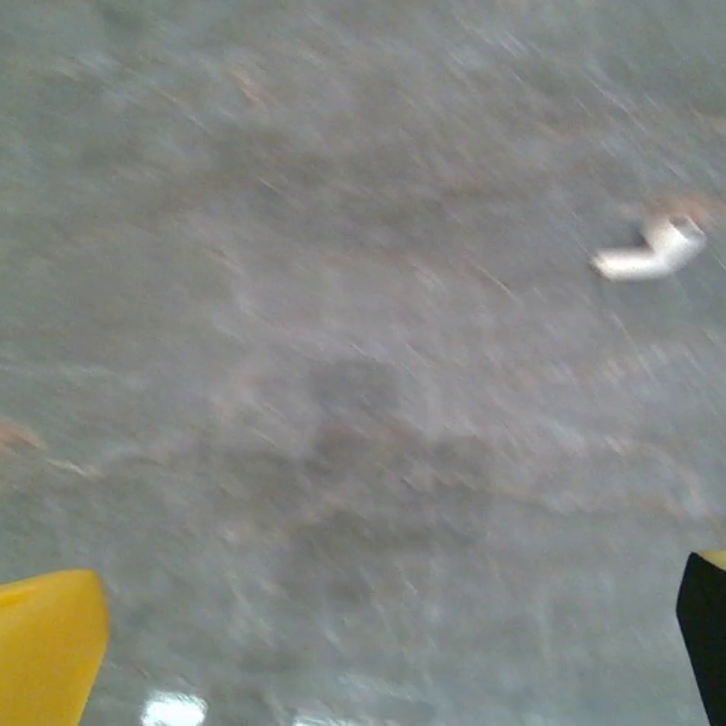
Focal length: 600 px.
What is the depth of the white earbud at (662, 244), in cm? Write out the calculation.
Physical span: about 3.7 cm
Edges: (608, 278), (697, 224)
Apparent span = sqrt((697 - 608)^2 + (278 - 224)^2) = 104 px
Distance = focal length * physical span / apparent span = 600 * 3.7 / 104 = 21.3 cm
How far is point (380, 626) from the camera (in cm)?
19.3
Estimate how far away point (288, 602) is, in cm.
19.2
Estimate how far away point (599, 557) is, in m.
0.197
